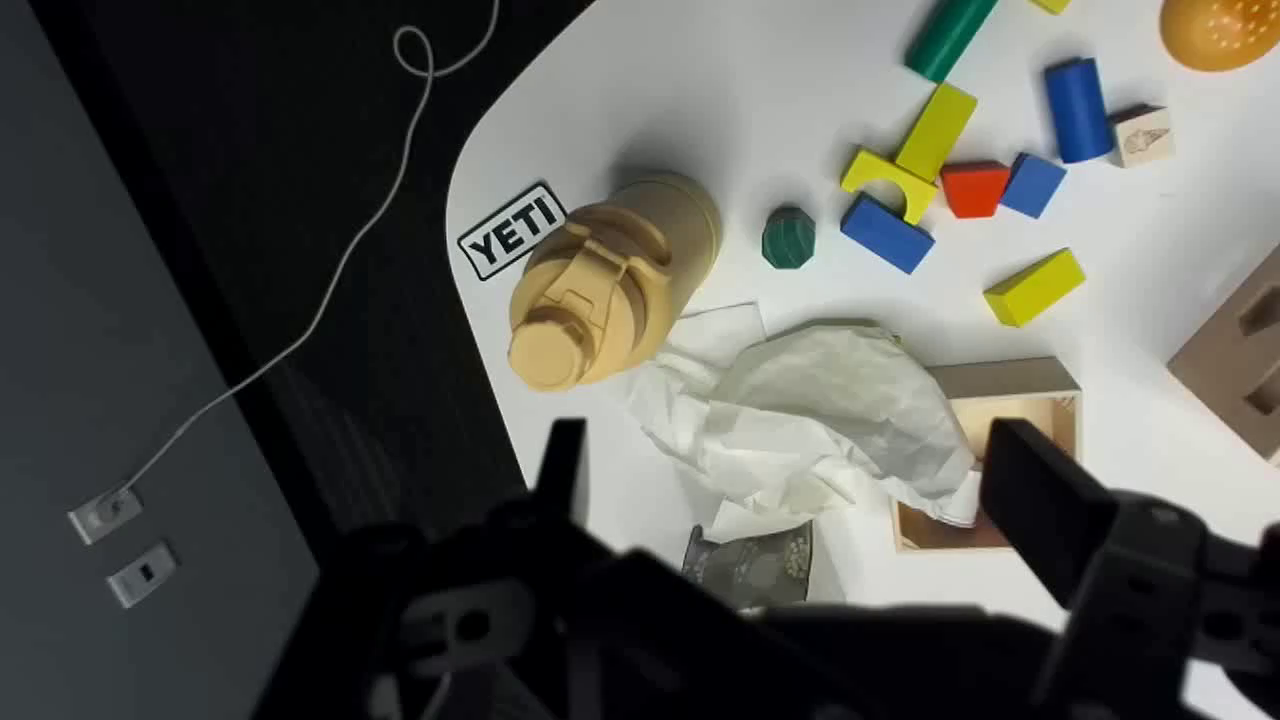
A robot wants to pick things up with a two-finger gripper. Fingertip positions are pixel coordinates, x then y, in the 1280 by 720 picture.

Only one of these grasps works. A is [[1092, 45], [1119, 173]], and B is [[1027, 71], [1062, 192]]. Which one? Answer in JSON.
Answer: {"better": "A", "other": "slips"}

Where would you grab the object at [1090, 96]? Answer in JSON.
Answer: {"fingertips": [[1036, 133], [1172, 94]]}

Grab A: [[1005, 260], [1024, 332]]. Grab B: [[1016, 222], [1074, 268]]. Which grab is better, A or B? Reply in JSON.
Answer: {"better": "A", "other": "finger_hits_object"}

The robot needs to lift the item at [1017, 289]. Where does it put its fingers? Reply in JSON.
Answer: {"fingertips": [[1017, 260], [1051, 314]]}

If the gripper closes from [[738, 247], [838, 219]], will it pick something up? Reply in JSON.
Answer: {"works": false, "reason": "blocked"}

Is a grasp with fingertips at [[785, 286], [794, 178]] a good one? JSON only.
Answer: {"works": true}

